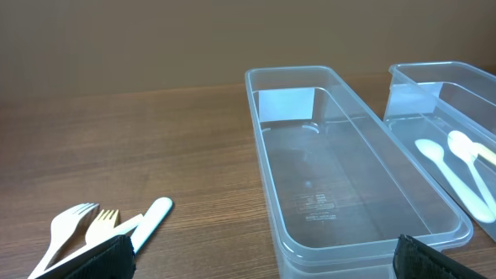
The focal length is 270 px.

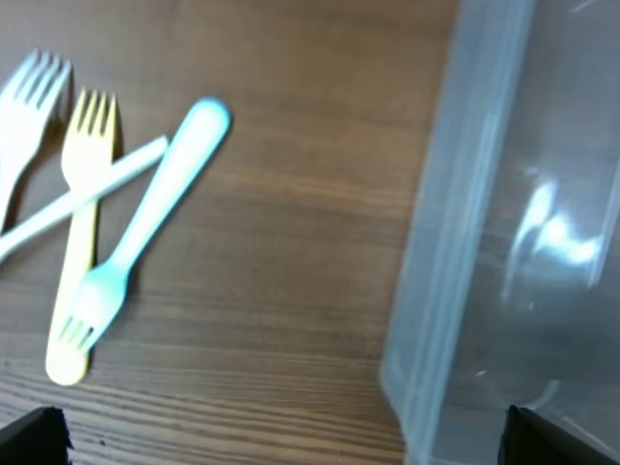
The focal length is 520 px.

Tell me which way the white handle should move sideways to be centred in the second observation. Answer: right
